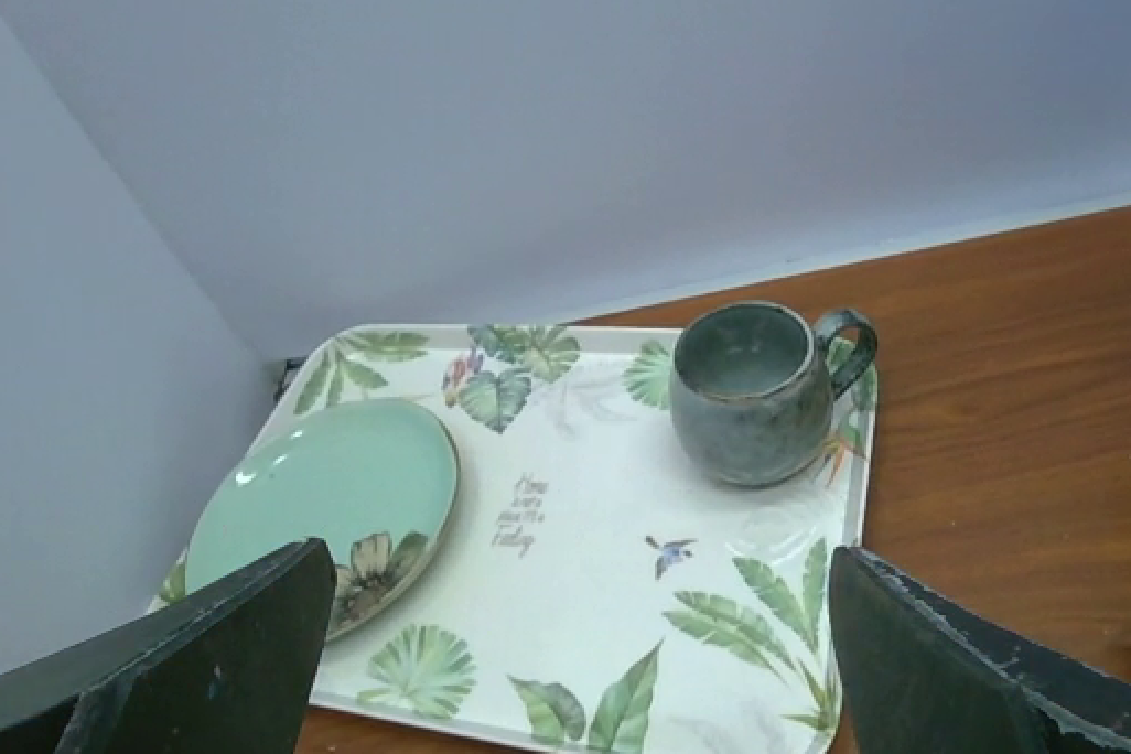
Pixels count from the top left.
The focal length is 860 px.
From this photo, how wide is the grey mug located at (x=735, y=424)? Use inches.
3.8 inches
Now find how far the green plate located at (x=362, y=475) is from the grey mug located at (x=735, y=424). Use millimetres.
276 millimetres
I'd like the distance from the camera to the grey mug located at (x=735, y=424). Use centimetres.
47.4 centimetres
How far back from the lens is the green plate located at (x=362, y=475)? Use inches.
23.6 inches
